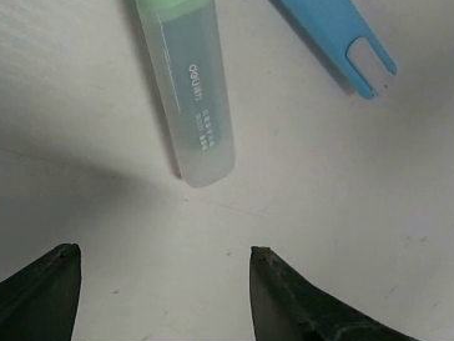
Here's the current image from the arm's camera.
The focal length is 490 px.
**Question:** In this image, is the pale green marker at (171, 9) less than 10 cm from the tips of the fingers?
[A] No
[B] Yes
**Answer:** B

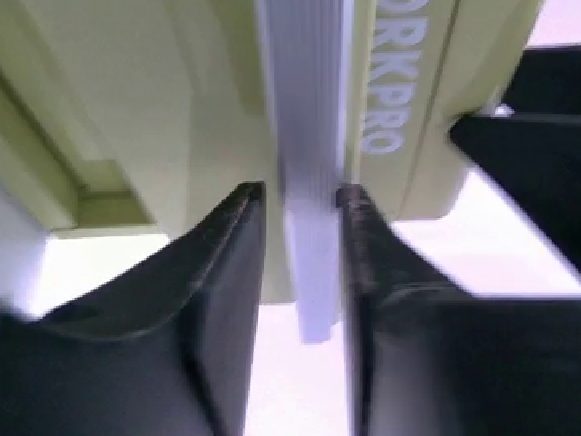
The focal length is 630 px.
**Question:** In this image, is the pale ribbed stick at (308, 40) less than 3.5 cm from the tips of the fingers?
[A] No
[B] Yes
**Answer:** A

